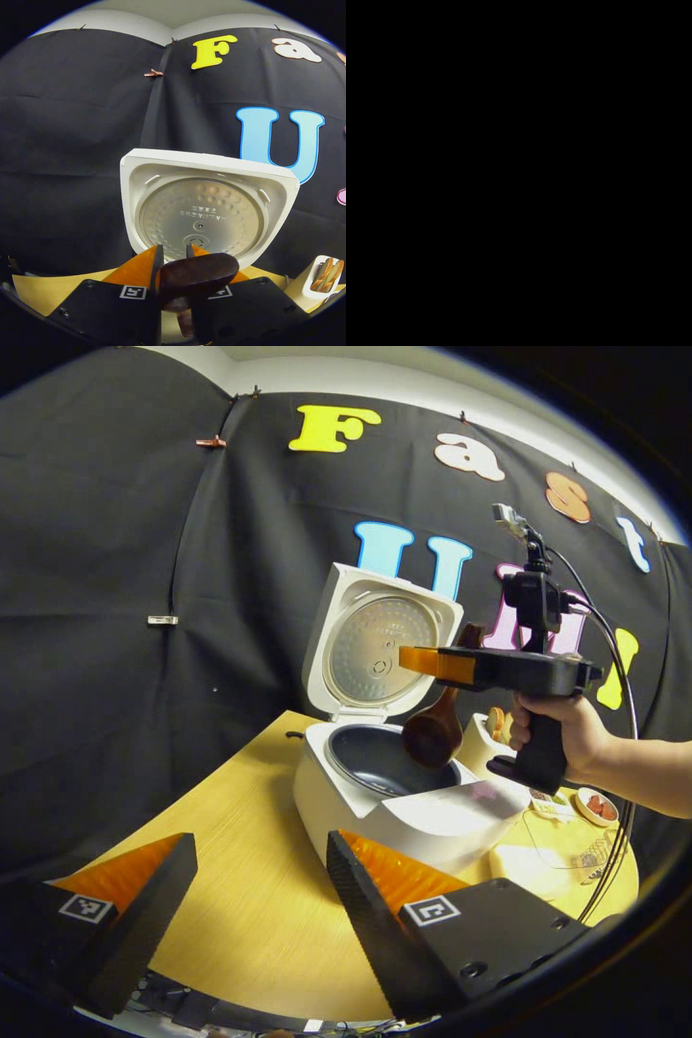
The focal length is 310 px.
Guess how far the surface at column 423, row 527 is from the lens.
=> 72.4 cm
What's the distance to the open rice cooker @ column 402, row 798 from the camera position?
=> 26.6 cm
Distance from the open rice cooker @ column 402, row 798 to the surface at column 318, row 684?
=> 23.0 cm
which of the surface at column 318, row 684 and the surface at column 153, row 584 does the camera see from farther away
=> the surface at column 153, row 584
Could you estimate how far the surface at column 383, row 727 is from the camera?
=> 50.5 cm
Quick one: depth of the surface at column 83, row 618?
=> 47.9 cm
Quick one: depth of the surface at column 302, row 617?
=> 79.7 cm
Quick one: depth of the surface at column 87, row 697?
=> 53.7 cm
